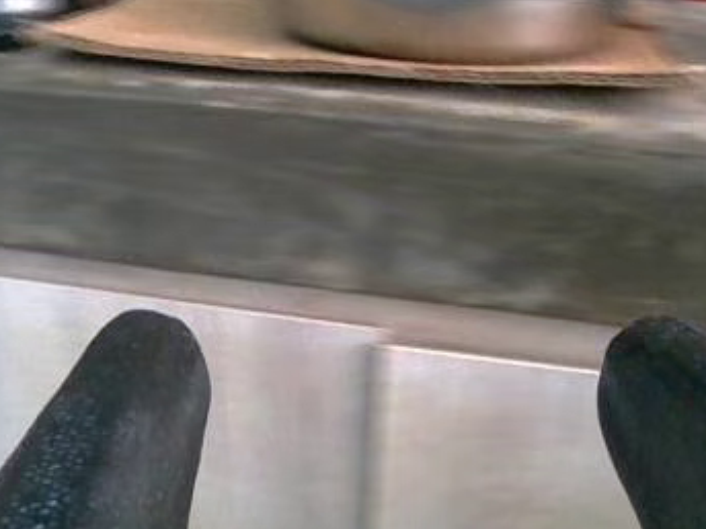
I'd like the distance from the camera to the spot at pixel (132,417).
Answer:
0.075 m.
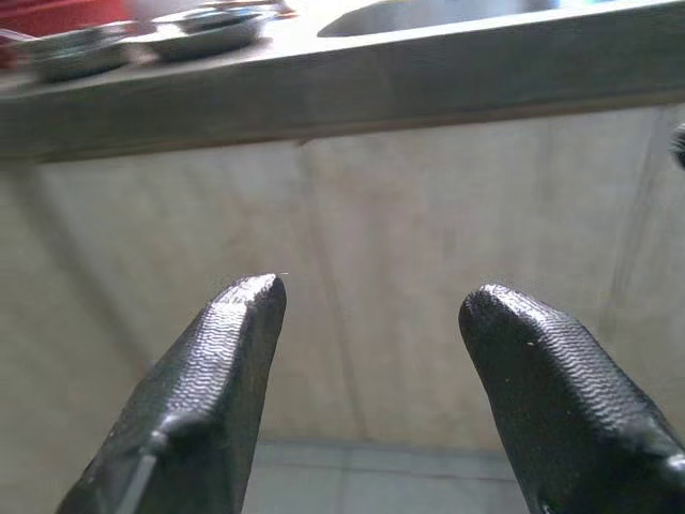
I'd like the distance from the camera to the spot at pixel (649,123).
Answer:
0.448 m.
